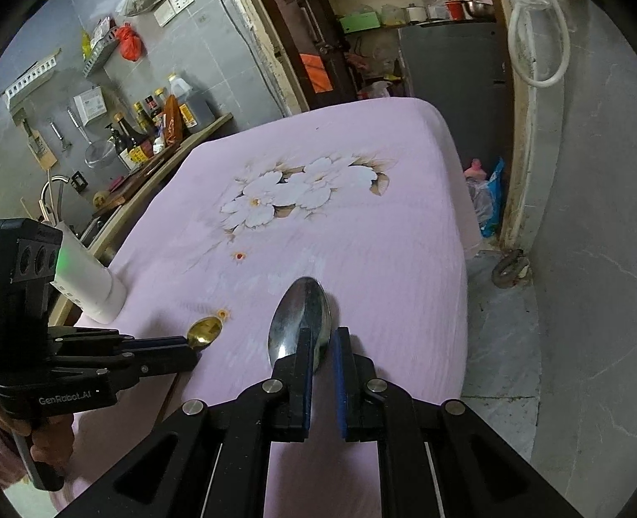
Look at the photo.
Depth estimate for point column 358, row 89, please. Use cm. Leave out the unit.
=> 137.7
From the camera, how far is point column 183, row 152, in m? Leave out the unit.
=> 0.624
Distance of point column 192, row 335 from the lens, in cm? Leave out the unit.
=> 16.0
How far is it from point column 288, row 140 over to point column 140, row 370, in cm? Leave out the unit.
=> 33.5
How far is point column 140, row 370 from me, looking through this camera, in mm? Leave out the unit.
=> 118
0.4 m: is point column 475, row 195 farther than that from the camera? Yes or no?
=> Yes.
